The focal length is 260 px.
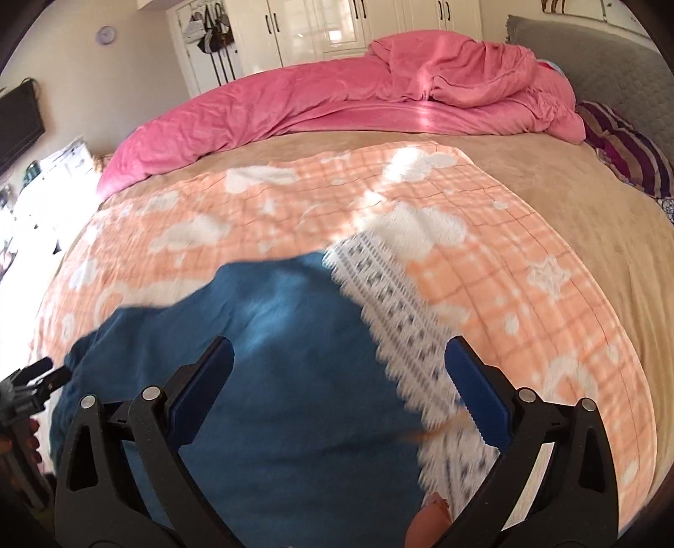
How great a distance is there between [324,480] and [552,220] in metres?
0.407

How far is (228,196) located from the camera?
41.8 centimetres

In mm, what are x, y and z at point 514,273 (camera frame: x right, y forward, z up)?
(186, 226, -5)

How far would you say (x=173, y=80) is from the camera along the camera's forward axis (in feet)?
6.532

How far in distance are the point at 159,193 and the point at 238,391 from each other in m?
0.578

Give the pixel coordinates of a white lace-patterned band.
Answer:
[396,320]

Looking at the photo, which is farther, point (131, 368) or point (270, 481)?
point (131, 368)

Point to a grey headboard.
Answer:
(610, 71)

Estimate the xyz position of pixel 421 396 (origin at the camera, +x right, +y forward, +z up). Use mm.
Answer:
(61, 163, -91)

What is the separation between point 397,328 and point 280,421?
12.2 cm

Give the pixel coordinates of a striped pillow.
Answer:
(623, 147)

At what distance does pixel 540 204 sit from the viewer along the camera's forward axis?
0.980ft

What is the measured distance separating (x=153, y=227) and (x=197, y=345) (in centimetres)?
33.6

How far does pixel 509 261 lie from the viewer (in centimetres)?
23.7

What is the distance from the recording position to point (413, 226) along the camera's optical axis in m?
0.293

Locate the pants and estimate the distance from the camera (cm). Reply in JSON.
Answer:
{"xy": [269, 379], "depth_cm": 19.2}

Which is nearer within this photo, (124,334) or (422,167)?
(124,334)

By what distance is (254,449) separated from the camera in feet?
0.483

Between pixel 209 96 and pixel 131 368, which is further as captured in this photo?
pixel 209 96

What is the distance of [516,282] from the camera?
0.700ft

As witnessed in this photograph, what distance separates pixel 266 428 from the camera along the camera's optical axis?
15.9cm
